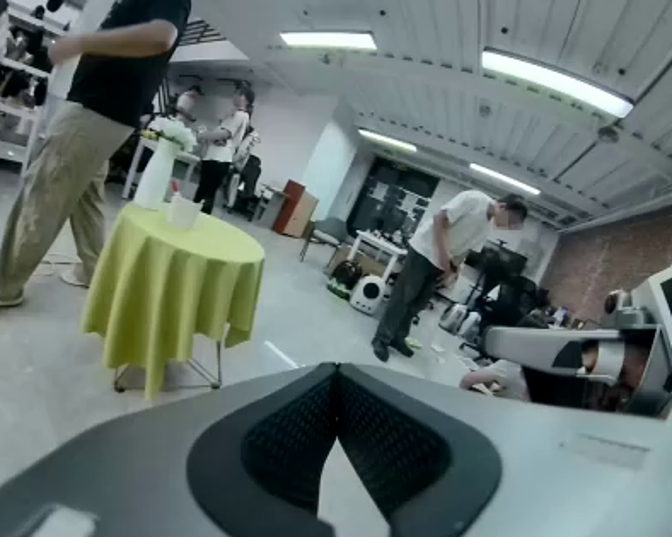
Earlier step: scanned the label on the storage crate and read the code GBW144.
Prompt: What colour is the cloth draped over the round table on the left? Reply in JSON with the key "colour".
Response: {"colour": "yellow-green"}

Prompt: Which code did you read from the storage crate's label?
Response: GBW144

Prompt: Which one is deeper in the image, the surface at 178,333 or the surface at 483,280?
Response: surface at 483,280

Prompt: Is the surface at 372,65 located more distant from the camera compared to the surface at 231,259? (yes/no)
Response: yes

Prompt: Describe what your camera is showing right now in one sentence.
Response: A wide-angle, tilted view of a busy indoor workspace with several people, a cloth-covered round table with a white vase of flowers, long ceiling lights and a brick wall, with dark gripper fingers in the foreground.

Prompt: Depth check: is the surface at 301,353 in front of the spot at pixel 179,212 from the camera's point of view? (yes/no)
Response: no

